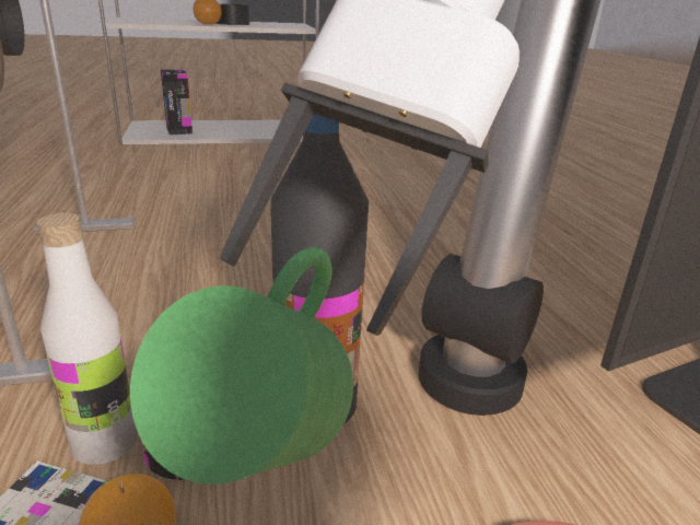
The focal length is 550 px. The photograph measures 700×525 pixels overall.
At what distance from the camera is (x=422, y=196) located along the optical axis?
1.211 m

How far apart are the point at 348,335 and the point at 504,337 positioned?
0.154 m

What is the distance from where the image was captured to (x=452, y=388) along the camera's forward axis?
581mm

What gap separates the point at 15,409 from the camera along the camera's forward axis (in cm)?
56.9

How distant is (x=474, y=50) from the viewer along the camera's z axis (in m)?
0.281

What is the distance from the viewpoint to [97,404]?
48.2 centimetres

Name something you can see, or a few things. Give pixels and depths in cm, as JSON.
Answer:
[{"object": "bottle", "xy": [84, 348], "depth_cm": 45.6}, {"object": "mug", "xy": [242, 378], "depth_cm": 25.4}]

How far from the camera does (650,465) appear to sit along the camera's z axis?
53.7 centimetres

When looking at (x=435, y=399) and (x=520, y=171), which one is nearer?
(x=520, y=171)

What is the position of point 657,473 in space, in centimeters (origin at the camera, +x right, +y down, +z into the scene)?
(29.5, 20.2, 52.9)

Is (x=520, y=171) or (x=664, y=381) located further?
(x=664, y=381)

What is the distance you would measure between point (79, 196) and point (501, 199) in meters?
0.741

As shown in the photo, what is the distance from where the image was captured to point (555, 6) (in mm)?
483

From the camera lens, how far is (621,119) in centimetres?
207.6

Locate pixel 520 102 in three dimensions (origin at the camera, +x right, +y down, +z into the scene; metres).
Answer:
(0.157, -0.148, 0.510)

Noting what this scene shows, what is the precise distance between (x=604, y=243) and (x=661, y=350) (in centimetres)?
61.9

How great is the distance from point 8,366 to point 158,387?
454 mm

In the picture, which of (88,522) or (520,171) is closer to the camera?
(88,522)
